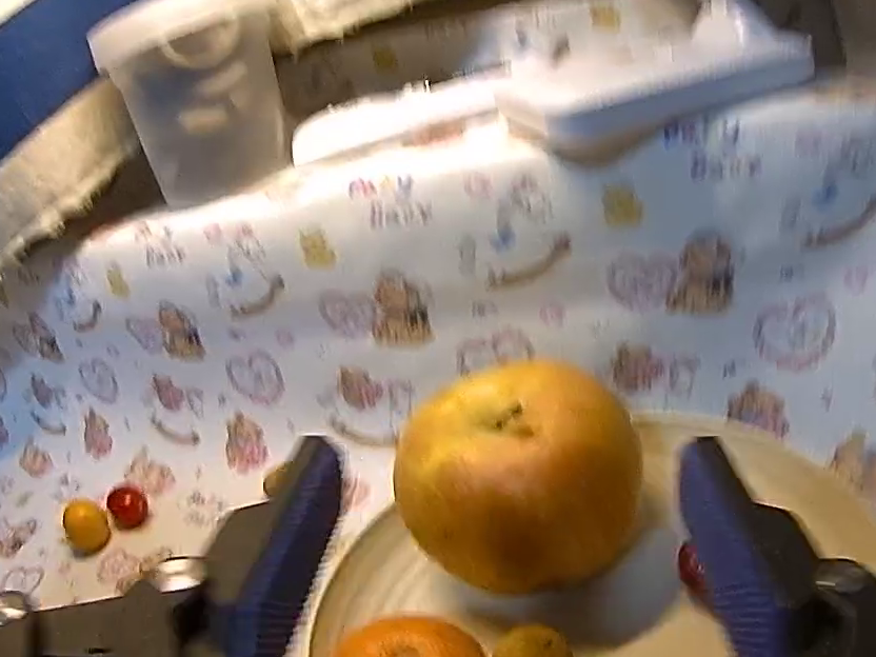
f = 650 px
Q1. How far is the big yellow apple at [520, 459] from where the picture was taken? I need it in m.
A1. Somewhere near 0.187 meters.

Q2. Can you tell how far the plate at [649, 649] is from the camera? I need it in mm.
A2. Estimated at 187 millimeters.

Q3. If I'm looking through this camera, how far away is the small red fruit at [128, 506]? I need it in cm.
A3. 29.5 centimeters.

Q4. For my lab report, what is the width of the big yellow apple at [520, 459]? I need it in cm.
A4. I'd estimate 8.1 centimeters.

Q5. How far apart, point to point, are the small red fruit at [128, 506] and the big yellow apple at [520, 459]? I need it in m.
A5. Straight line: 0.249 meters.

